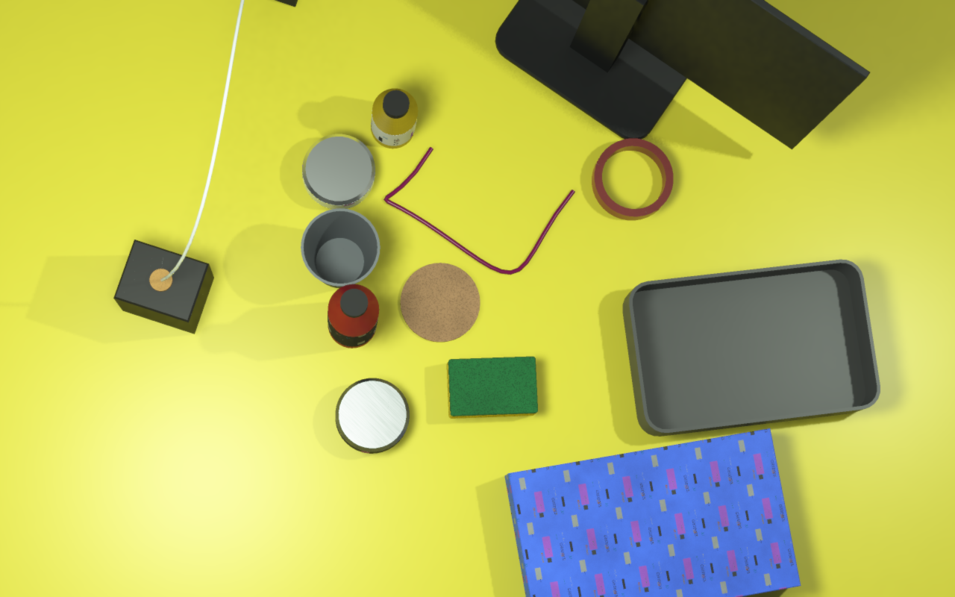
**What's the camera depth reading for the bottle located at (394, 118), in feet?**
7.2

**Straight-line distance, the monitor located at (674, 51) to the spot at (638, 349), in feet?**
1.1

**What's the distance to the monitor located at (674, 51) from the camera position, in feet?**
7.3

